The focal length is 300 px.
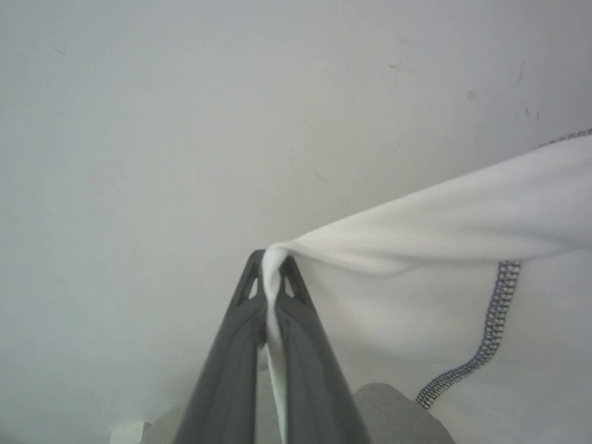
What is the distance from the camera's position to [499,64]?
33.2 centimetres

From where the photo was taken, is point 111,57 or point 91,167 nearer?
point 111,57

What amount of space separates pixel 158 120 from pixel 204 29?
0.105 m

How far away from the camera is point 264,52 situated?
30.3cm

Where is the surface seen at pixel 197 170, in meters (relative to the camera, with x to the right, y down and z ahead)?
(-0.117, -0.061, 0.353)

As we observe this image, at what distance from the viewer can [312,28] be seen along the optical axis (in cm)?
30.0

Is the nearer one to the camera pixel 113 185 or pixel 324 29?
pixel 324 29

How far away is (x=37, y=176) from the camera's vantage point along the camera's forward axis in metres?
0.326

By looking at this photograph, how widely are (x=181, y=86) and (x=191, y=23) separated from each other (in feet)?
0.200

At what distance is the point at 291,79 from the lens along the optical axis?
0.320 metres

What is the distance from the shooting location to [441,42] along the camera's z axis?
1.044 feet

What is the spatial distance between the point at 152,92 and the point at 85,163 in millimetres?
116

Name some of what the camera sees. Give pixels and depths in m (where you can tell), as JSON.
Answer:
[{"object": "garment", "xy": [505, 209]}, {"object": "pale wall", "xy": [135, 123], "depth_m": 0.318}]

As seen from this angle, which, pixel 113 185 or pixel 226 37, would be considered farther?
pixel 113 185

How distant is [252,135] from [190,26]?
124mm

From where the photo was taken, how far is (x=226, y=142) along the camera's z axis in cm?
34.2

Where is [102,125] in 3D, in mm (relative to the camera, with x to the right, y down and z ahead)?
(-212, -105, 315)

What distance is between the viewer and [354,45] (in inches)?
12.24
